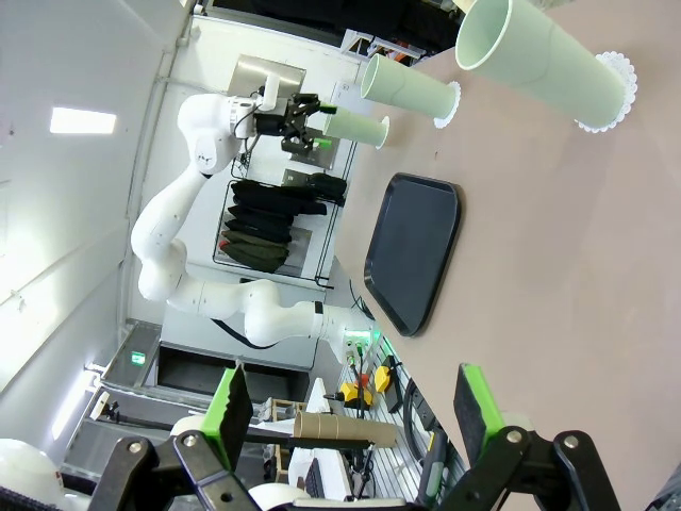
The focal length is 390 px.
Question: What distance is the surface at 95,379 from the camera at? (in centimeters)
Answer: Around 334.3 centimeters.

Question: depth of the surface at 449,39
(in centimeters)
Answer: Around 212.8 centimeters.

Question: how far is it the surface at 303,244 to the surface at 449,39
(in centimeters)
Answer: Around 300.4 centimeters.

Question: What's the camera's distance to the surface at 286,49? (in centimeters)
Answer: Around 392.4 centimeters.

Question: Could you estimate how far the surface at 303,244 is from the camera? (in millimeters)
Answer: Around 4625 millimeters.

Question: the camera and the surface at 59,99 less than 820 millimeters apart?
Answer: No.

